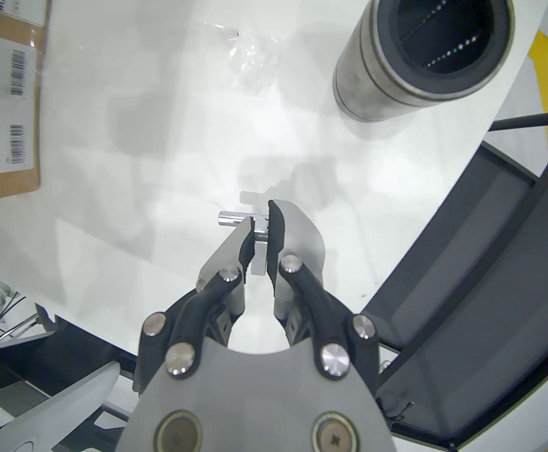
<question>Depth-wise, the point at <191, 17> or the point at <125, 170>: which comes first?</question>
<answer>The point at <191, 17></answer>
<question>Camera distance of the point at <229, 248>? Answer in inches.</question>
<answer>4.0 in</answer>
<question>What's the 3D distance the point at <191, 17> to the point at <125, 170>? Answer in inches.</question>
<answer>4.8 in</answer>
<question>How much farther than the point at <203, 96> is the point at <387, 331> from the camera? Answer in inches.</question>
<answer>25.6 in</answer>
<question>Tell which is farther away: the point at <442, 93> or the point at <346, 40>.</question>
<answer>The point at <346, 40></answer>
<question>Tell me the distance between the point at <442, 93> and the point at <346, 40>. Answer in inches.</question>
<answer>3.5 in</answer>
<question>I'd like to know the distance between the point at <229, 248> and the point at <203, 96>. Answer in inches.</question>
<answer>4.3 in</answer>
